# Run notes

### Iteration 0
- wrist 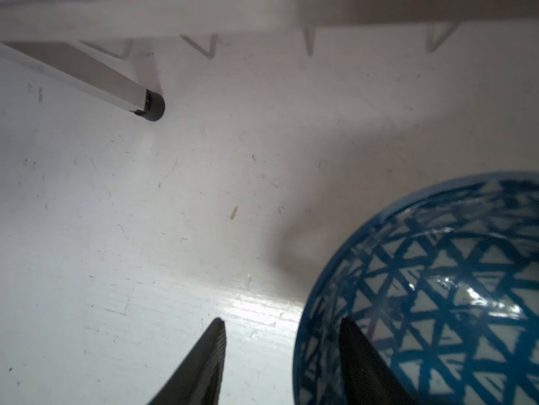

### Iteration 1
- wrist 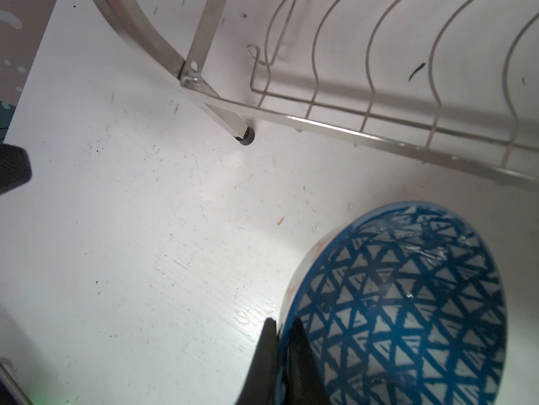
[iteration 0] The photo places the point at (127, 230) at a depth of 15.3 cm.
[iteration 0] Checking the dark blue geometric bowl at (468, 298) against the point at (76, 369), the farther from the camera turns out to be the point at (76, 369).
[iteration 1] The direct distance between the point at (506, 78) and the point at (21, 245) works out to 51.7 cm.
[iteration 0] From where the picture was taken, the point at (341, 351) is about 8.8 cm away.
